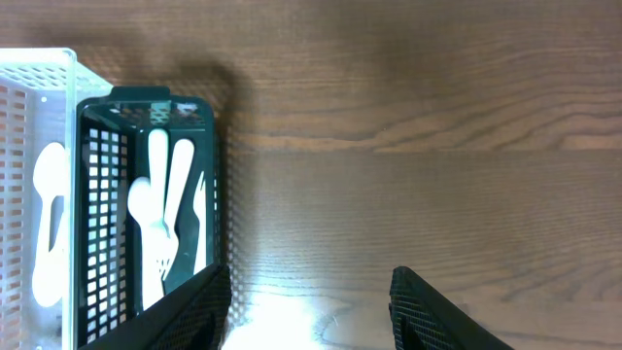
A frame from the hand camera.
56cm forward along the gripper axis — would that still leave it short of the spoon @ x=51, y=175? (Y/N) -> N
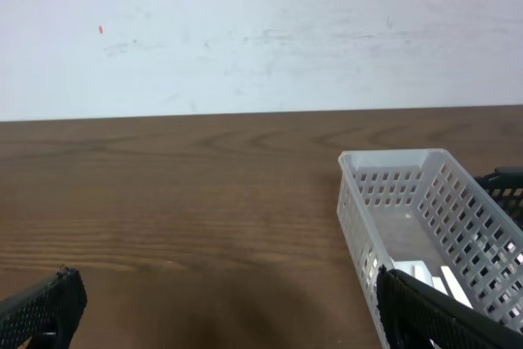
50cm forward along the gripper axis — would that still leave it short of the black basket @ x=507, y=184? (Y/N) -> N
